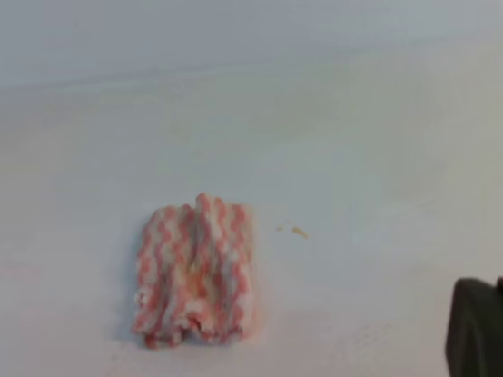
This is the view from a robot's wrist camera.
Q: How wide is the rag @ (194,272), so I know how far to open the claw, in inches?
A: about 2.9 inches
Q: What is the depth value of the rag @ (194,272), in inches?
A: about 13.3 inches
